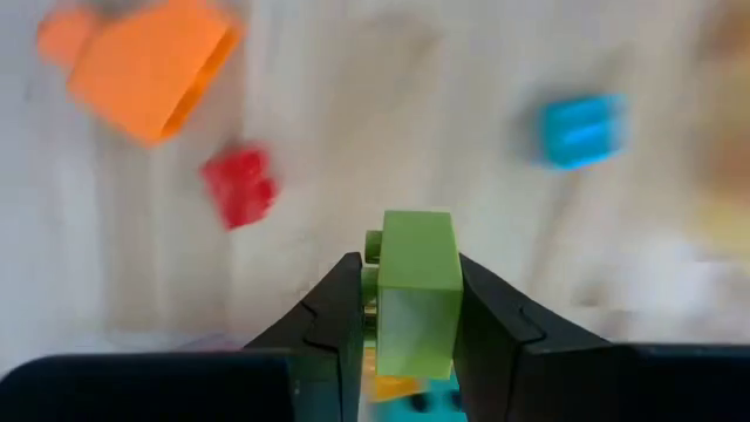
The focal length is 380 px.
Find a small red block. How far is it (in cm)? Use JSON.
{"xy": [240, 185], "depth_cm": 17.3}
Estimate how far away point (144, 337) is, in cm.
23.1
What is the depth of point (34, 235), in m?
0.204
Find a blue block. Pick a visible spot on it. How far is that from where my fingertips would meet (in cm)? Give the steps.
Where the fingertips would meet: at (410, 274), depth ≈ 10.9 cm
Blue block: at (581, 127), depth ≈ 19.0 cm
Forward = object depth - fingertip depth = 19.0 - 10.9 = 8.1 cm
Right of the fingertips ≈ 9.4 cm
Down from the fingertips ≈ -6.0 cm
Straight-line distance = √(forward² + right² + down²) = √(8.1² + 9.4² + (-6.0)²) = 13.8 cm
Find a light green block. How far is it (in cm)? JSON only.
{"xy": [417, 281], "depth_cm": 8.6}
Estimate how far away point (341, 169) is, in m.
0.207
